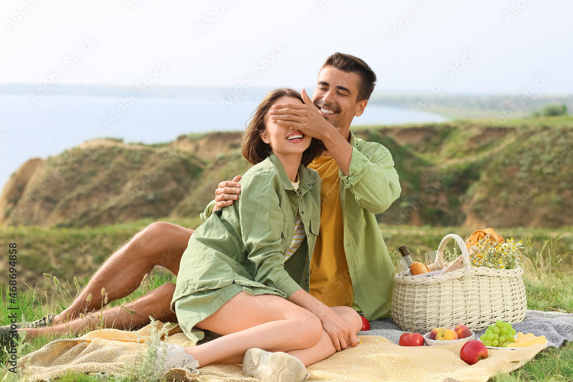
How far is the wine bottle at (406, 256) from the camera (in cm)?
376.6
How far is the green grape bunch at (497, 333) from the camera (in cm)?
303.9
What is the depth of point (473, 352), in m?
2.889
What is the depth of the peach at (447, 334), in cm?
322.5
